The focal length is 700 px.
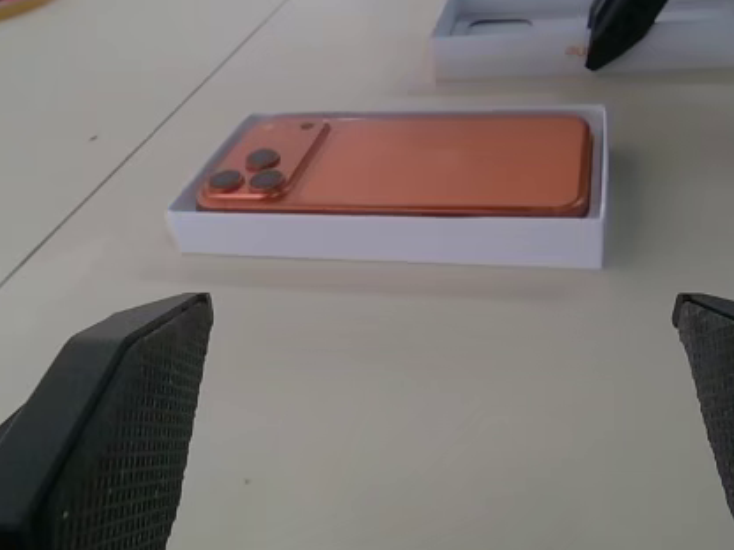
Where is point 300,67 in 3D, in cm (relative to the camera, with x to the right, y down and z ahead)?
(-4.3, -13.6, 45.1)

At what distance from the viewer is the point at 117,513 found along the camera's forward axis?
0.230 ft

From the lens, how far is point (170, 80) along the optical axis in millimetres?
473

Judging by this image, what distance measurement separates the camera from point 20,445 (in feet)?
0.209

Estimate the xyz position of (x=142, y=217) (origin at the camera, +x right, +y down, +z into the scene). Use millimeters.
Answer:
(-108, -28, 334)

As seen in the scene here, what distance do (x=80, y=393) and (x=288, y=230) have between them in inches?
8.21

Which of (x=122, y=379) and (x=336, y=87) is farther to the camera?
(x=336, y=87)

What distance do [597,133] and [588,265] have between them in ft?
0.259

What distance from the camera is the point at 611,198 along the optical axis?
277 millimetres

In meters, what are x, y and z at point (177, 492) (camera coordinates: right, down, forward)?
(-0.024, 0.028, 0.089)

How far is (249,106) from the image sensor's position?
41.5 centimetres

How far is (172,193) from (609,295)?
21.8 cm

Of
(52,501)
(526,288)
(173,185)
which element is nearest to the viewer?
(52,501)

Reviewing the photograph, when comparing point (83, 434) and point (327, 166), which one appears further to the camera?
point (327, 166)

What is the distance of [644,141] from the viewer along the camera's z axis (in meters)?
0.307

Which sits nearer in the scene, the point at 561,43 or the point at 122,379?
the point at 122,379

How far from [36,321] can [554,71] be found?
288mm

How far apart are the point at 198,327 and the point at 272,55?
0.411m

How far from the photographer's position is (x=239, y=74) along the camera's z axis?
46.0 cm

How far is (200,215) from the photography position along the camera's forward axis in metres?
0.285

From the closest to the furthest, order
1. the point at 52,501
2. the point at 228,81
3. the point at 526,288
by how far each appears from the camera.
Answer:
the point at 52,501 → the point at 526,288 → the point at 228,81

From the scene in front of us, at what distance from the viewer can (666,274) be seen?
0.236 m

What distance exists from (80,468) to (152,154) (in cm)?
34.7
